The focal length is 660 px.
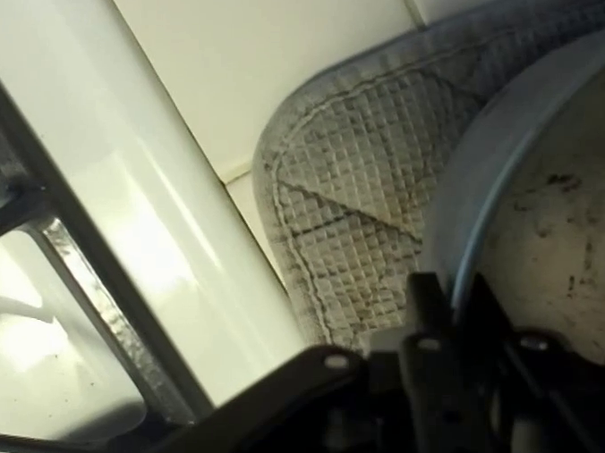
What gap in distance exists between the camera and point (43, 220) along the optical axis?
21.5 cm

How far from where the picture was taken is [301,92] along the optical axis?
21.1cm

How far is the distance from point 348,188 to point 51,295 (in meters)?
0.128

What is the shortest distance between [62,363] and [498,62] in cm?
20.2

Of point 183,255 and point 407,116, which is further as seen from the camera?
point 183,255

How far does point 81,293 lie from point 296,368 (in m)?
0.134

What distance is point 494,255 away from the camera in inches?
8.57

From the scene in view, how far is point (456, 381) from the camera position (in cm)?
10.8

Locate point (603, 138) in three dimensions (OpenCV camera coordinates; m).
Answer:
(0.098, -0.029, 0.210)

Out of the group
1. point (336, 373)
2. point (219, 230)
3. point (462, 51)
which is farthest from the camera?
point (219, 230)

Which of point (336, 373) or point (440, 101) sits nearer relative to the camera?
point (336, 373)

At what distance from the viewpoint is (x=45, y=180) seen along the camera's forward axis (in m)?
0.218

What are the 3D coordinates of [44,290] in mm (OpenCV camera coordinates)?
(-100, 25, 260)

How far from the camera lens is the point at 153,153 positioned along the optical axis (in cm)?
21.8

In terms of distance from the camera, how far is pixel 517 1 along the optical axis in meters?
0.202

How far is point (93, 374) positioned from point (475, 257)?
0.184m

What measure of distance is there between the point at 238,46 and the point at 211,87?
1.5 centimetres

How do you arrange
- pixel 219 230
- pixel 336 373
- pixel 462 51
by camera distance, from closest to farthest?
pixel 336 373 → pixel 462 51 → pixel 219 230

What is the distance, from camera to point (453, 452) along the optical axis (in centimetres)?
8.8

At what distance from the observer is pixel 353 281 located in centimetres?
22.4

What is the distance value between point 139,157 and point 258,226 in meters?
0.045

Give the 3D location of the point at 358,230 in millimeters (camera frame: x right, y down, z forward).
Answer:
(19, 2, 219)

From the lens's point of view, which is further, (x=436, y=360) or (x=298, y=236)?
(x=298, y=236)
